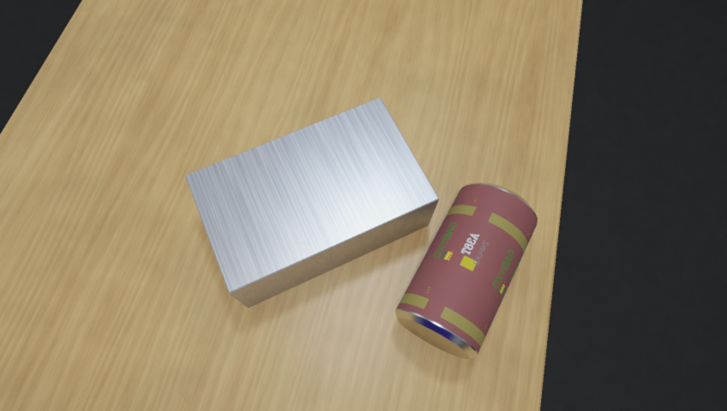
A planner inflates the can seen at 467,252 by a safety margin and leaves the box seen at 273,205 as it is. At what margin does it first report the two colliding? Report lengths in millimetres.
10
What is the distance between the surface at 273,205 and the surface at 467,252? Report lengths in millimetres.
146
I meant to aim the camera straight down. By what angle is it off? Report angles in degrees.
22
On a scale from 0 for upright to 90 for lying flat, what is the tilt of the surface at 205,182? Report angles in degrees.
90
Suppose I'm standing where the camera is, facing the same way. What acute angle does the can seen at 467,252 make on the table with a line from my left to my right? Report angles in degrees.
60
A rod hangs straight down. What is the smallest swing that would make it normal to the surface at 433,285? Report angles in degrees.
32
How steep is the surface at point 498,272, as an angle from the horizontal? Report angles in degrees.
35
